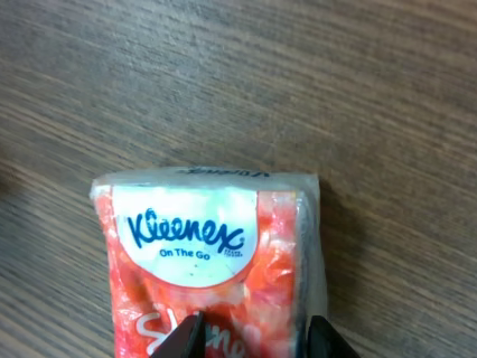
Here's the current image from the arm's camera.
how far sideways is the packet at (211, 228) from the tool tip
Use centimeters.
left by 1.0 cm
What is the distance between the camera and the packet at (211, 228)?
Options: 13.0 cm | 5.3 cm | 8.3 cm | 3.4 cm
8.3 cm
